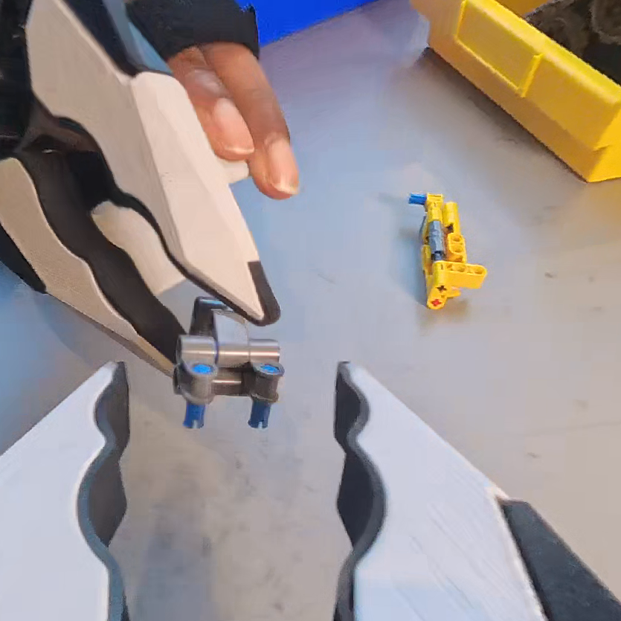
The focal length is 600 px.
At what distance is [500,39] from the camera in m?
0.407

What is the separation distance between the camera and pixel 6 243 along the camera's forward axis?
0.634ft

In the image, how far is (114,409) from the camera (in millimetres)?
115

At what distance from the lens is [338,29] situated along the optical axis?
51.3cm

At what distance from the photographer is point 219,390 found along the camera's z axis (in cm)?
14.7

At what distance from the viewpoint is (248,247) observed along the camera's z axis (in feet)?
0.509

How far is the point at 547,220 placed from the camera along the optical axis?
1.166 feet

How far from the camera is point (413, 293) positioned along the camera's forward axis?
300mm

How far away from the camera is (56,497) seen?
8.4 cm
